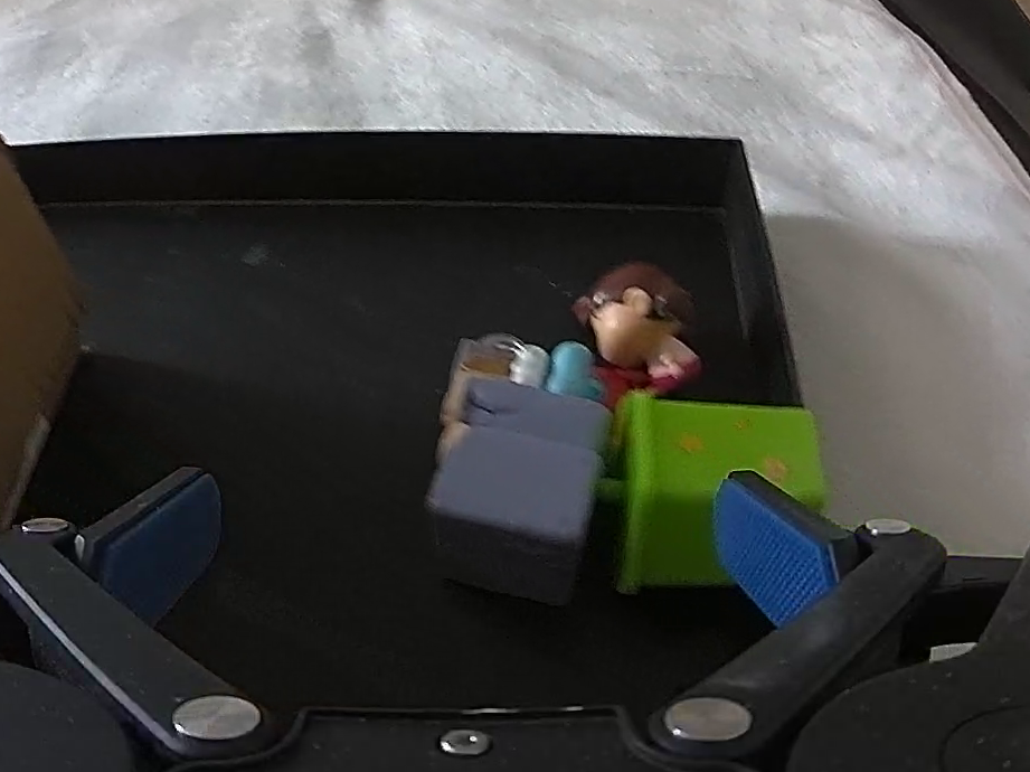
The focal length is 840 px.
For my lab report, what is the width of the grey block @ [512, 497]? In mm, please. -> 39
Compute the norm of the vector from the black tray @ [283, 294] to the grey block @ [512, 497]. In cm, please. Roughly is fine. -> 14
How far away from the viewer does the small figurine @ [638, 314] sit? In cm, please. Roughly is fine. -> 25
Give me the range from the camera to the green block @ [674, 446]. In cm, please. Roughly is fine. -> 19
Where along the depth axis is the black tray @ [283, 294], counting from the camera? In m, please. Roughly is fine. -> 0.30
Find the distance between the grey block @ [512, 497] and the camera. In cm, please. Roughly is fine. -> 19
